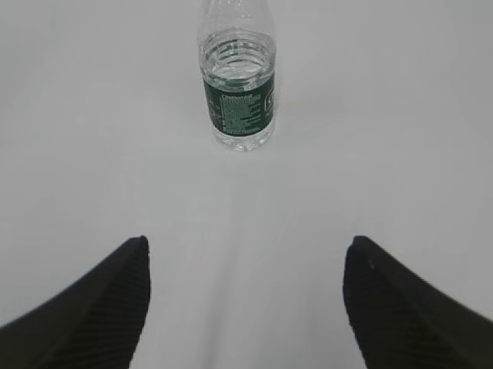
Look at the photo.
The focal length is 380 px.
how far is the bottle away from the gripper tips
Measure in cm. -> Around 18.0 centimetres
